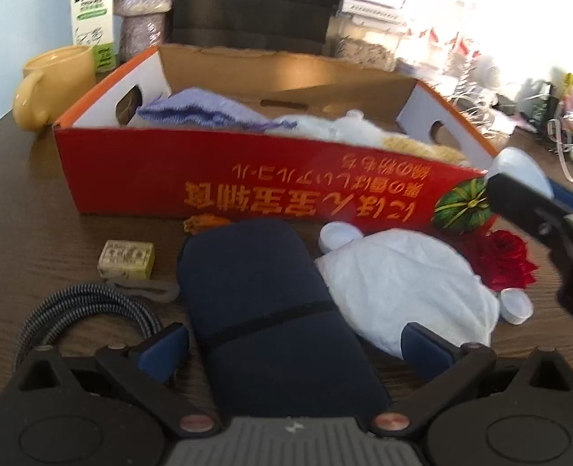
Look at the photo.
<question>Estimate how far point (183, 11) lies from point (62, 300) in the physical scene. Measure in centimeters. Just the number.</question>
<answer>49.9</answer>
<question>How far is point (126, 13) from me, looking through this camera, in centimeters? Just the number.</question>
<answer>42.0</answer>
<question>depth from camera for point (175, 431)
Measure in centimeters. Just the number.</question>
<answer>5.4</answer>
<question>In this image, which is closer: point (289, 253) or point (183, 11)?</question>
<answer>point (289, 253)</answer>
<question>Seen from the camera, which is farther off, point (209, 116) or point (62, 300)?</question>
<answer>point (209, 116)</answer>
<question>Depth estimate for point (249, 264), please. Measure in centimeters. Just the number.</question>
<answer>16.3</answer>
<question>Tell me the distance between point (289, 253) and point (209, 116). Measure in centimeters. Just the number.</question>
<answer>11.4</answer>
